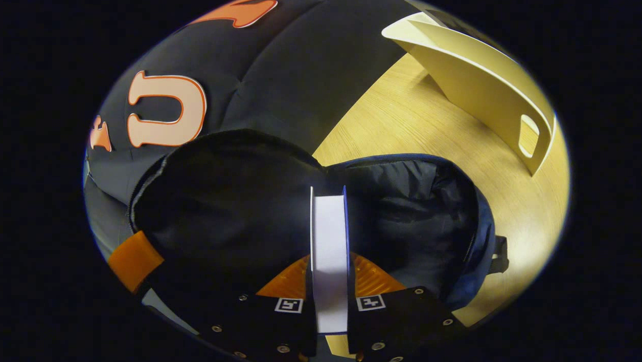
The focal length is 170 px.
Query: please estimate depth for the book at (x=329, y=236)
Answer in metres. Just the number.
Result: 0.120
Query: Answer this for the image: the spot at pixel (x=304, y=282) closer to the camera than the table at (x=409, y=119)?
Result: Yes.
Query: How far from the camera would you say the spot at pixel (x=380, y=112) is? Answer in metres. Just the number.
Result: 0.341
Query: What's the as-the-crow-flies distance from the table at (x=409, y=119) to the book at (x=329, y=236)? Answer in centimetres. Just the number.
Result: 29.8
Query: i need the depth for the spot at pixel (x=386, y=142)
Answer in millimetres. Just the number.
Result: 314
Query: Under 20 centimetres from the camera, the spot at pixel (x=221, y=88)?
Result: No.
